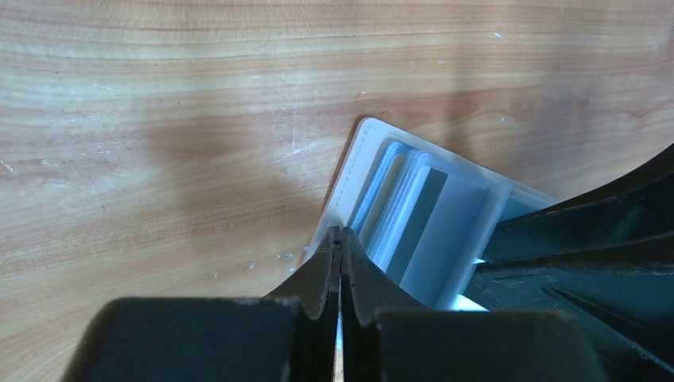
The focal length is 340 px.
the spot at pixel [147, 271] depth value - 12.7 cm.
the spot at pixel [143, 32] depth estimate - 10.3 cm.
the spot at pixel [641, 89] depth from viewpoint - 21.5 cm.
camera depth of the spot at pixel [80, 241] - 11.4 cm.
3D dist the spot at pixel [641, 89] to the spot at pixel [315, 185] - 22.2 cm.
